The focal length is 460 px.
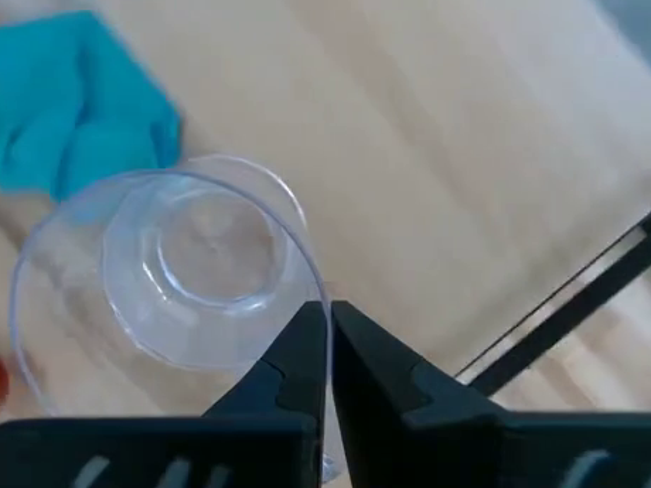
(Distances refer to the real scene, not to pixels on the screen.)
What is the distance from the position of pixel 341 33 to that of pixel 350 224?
105 mm

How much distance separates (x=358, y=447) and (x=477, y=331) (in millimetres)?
208

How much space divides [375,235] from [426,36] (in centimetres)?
10.8

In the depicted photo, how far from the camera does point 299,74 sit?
0.837ft

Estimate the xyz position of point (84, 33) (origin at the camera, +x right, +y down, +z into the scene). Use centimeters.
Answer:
(-19.0, -16.6, 34.3)

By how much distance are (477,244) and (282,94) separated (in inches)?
5.39

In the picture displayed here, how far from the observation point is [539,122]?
0.796 ft

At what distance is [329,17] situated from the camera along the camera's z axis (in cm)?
25.4

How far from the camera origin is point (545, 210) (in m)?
0.25

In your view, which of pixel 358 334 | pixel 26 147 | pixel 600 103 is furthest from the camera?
pixel 26 147

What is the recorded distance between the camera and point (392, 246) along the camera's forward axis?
258mm

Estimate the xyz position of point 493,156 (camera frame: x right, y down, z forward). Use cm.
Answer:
(8.7, -4.6, 24.7)

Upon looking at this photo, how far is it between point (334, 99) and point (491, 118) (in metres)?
0.08

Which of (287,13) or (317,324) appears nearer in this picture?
(317,324)

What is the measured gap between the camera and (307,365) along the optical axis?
72 millimetres

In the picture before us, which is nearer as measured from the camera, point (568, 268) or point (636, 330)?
point (568, 268)

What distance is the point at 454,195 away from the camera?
10.20 inches

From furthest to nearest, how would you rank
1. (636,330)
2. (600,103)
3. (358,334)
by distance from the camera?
(636,330)
(600,103)
(358,334)

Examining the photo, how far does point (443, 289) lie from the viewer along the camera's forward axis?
0.26 m

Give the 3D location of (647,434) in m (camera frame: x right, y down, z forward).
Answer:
(0.024, 0.014, 0.036)

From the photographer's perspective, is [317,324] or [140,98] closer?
[317,324]

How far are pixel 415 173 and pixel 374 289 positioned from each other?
6.8 cm

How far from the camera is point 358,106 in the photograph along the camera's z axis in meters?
0.26
